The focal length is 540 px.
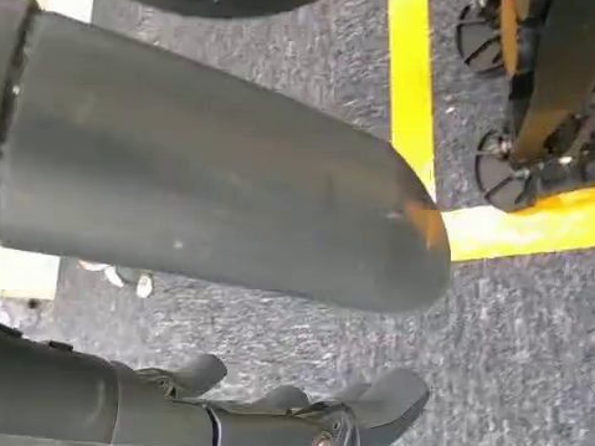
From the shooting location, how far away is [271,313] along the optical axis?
864 millimetres

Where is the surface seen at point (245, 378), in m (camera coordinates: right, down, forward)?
(-0.087, 0.258, 0.877)

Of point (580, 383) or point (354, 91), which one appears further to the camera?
point (354, 91)

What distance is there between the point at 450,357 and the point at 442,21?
440 millimetres

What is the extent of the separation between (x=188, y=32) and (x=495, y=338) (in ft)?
2.927

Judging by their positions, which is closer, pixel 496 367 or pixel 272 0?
pixel 272 0

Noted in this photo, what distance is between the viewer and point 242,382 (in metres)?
0.878

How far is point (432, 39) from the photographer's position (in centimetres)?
74.2

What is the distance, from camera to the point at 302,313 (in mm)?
821

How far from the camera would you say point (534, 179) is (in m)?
0.588

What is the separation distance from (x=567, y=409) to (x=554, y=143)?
27.2cm

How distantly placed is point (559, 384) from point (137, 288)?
843 millimetres

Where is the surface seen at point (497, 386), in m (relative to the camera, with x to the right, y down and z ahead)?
(0.226, 0.186, 0.604)

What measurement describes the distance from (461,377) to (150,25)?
3.457 ft

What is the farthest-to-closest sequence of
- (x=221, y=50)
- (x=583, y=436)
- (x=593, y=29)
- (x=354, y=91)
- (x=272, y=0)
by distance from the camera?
(x=221, y=50) → (x=354, y=91) → (x=583, y=436) → (x=593, y=29) → (x=272, y=0)

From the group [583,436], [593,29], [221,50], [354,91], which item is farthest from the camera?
[221,50]

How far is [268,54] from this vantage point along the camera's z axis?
0.976 meters

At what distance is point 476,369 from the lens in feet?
2.045

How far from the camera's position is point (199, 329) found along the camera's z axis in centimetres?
97.2

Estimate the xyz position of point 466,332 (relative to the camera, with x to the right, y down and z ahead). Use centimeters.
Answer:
(20.1, 13.1, 63.9)

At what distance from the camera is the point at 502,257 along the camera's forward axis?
0.626m

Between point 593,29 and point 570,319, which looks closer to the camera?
point 593,29

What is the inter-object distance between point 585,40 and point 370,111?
467 millimetres
